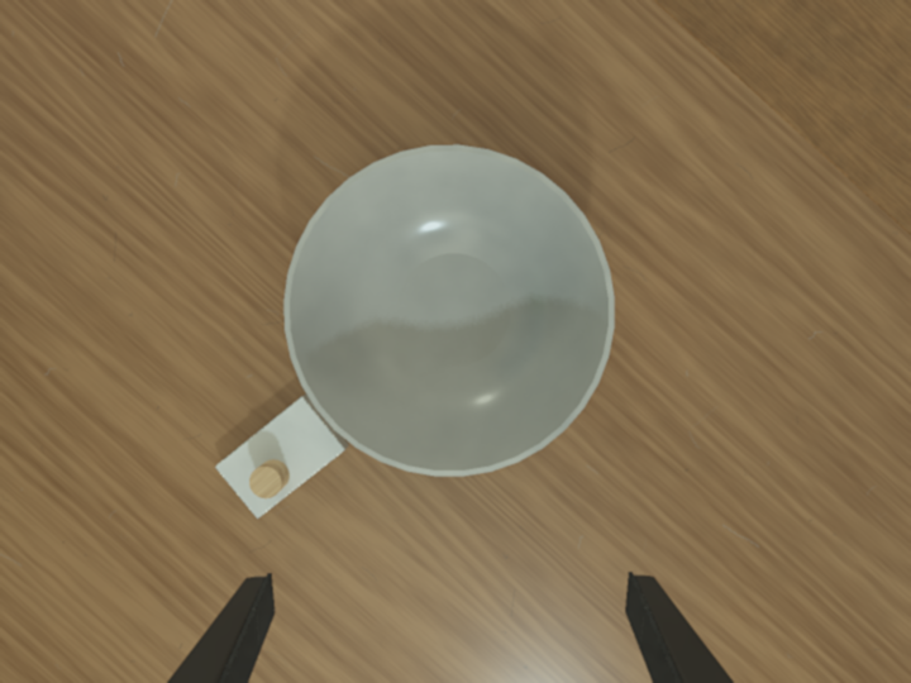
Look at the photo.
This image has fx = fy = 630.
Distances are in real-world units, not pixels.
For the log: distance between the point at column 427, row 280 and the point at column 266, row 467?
14.8 cm.
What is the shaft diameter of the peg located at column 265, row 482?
2.0 cm.
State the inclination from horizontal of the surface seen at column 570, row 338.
54 deg.
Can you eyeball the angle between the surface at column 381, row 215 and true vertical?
38 deg.
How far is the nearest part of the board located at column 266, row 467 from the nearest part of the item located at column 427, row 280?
3.7 cm.
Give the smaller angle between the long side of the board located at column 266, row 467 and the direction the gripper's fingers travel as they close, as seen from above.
39 deg.
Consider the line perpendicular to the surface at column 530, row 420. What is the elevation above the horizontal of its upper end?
26 deg.
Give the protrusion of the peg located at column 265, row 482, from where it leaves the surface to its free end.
1.6 cm.
